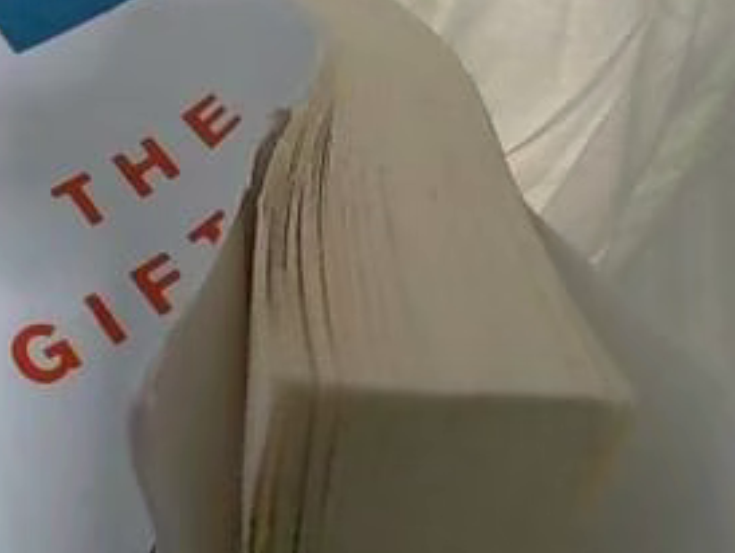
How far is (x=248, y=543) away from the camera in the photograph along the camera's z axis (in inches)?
2.36

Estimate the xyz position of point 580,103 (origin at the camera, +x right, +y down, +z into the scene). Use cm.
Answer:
(4.3, -3.5, 23.4)

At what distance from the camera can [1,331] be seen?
0.123 metres

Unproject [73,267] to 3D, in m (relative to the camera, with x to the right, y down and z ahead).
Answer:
(-0.036, -0.001, 0.129)

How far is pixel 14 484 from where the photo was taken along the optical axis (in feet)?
0.376

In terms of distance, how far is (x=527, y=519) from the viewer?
6.2cm

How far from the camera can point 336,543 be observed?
0.196ft

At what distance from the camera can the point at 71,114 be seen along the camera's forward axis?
139mm

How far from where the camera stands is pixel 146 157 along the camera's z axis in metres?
0.139

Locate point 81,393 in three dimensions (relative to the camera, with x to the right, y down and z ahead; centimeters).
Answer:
(-3.3, 1.3, 12.1)

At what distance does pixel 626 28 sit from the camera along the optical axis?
23.3 cm

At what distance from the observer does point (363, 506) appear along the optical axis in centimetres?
6.0
